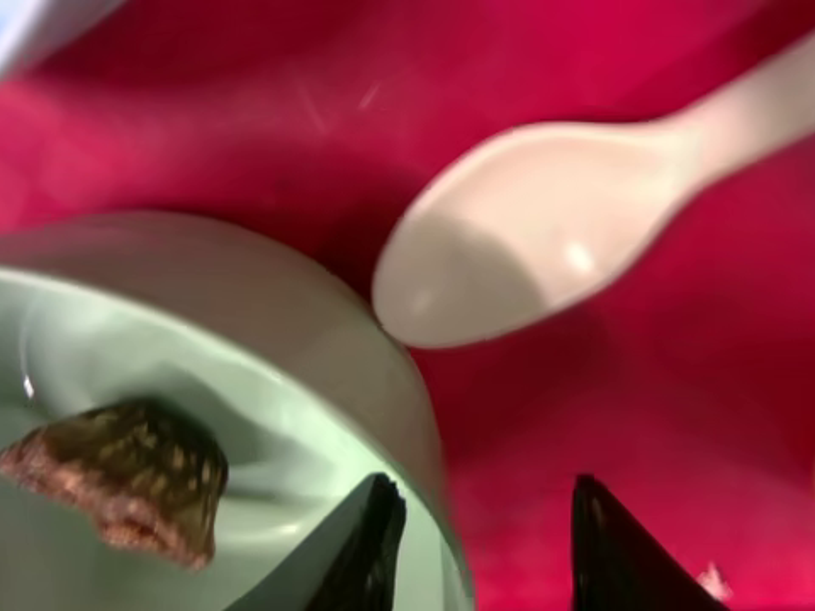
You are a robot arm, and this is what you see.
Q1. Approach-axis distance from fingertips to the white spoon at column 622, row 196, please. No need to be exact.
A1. about 17 millimeters

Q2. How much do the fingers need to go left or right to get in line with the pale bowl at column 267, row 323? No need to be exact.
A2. left 30 millimeters

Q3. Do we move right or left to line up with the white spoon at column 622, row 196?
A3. right

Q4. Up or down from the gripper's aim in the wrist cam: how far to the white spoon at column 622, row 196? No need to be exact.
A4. up 49 millimeters

